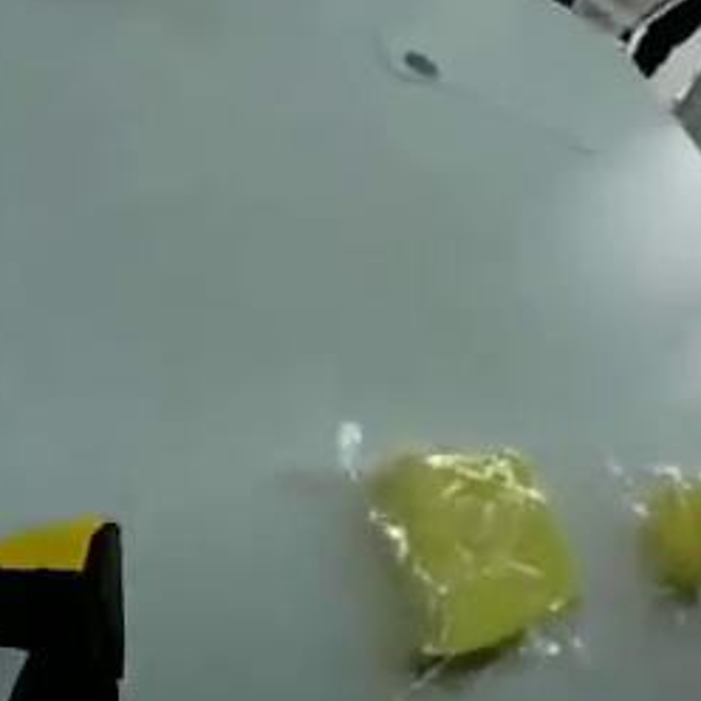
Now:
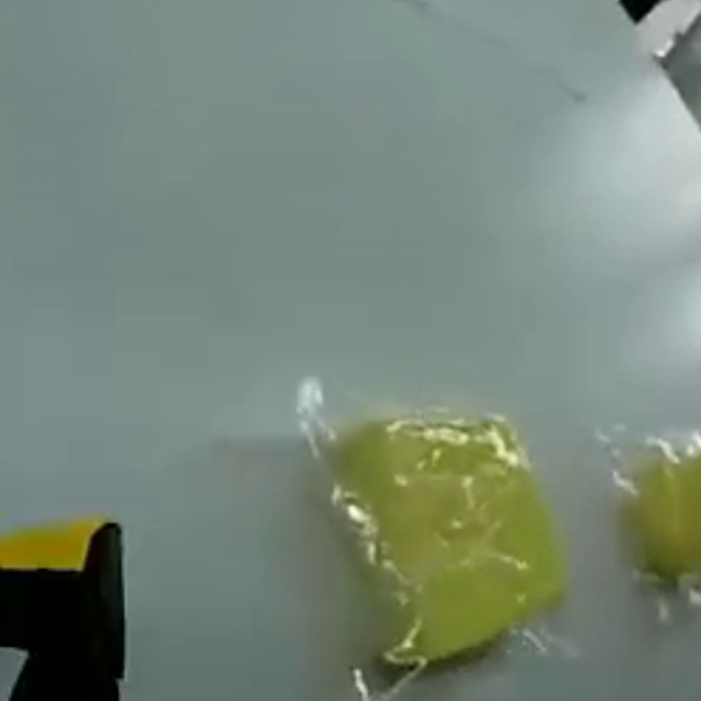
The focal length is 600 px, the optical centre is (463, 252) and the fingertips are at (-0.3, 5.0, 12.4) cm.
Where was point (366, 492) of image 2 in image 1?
[399, 513]
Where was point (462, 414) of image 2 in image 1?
[479, 450]
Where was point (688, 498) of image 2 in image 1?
[700, 520]
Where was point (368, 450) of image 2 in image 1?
[400, 479]
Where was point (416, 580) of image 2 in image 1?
[445, 587]
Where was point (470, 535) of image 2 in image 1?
[490, 548]
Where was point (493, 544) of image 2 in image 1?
[511, 555]
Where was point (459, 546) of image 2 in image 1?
[480, 557]
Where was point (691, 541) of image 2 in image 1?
out of view
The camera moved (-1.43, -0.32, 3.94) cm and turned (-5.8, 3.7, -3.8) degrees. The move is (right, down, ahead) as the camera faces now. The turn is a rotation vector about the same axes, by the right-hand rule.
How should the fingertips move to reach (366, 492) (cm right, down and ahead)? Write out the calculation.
In image 1: (399, 513)
Lens distortion: too large to triangulate
Depth by eye ≈ 18.4 cm
Right of the camera ≈ -3.2 cm
Down from the camera ≈ 7.9 cm
From the fingertips = (right, down, depth) - fingertips = (-3.2, 7.9, 18.4) - (-0.3, 5.0, 12.4) = (-2.9, 2.9, 6.0) cm
Between the fingers? no
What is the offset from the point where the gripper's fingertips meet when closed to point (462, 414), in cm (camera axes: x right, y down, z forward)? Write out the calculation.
In image 1: (479, 450)
Lens distortion: too large to triangulate
Depth by eye ≈ 27.5 cm
Right of the camera ≈ -0.1 cm
Down from the camera ≈ 7.6 cm
From the fingertips = (right, down, depth) - fingertips = (-0.1, 7.6, 27.5) - (-0.3, 5.0, 12.4) = (0.2, 2.6, 15.1) cm
Between the fingers? no
